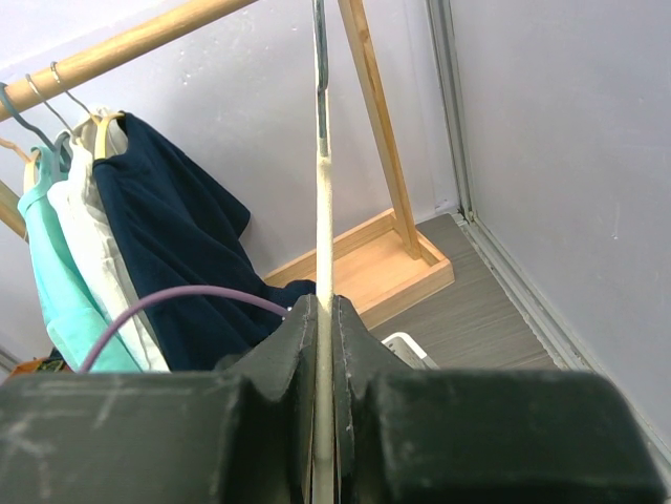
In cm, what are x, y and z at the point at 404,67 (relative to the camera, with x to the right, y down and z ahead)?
(14.0, -35.5, 77.2)

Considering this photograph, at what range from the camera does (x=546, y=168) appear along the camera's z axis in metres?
0.575

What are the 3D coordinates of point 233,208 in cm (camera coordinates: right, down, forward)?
(-19.7, -9.8, 84.2)

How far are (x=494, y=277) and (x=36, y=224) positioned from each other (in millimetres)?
702

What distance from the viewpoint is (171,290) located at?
444mm

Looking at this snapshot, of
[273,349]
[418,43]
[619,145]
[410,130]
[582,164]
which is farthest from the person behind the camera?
[410,130]

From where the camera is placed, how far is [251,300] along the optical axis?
621 millimetres

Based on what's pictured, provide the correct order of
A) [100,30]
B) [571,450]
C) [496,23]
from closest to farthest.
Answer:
[571,450] → [496,23] → [100,30]

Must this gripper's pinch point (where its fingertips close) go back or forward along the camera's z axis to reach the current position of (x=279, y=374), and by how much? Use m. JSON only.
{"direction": "back", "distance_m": 0.070}

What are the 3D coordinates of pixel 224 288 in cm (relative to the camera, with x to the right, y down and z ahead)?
(-14.1, 4.2, 55.2)

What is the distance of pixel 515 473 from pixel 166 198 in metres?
0.586

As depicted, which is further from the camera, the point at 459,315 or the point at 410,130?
the point at 410,130

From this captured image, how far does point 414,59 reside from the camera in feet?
2.508

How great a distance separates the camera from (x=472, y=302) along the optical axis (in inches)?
29.00

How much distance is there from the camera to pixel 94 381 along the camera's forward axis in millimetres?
33

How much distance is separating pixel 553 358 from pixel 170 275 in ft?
1.818

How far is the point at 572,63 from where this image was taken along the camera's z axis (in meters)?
0.444

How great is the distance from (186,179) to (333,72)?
0.329 m

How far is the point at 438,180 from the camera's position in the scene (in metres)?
0.926

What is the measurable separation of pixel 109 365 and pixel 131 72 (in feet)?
1.725

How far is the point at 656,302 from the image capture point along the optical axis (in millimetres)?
448

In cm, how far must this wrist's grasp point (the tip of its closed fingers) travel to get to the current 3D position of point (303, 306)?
1.8

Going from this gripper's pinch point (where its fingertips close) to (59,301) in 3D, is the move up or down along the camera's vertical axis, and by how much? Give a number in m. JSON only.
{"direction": "down", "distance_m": 0.027}

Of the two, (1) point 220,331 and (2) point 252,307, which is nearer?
(1) point 220,331

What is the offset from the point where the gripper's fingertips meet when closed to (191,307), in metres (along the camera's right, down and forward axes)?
(-0.155, 0.039, 0.318)

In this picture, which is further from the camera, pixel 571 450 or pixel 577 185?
pixel 577 185

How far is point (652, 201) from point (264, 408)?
0.488 metres
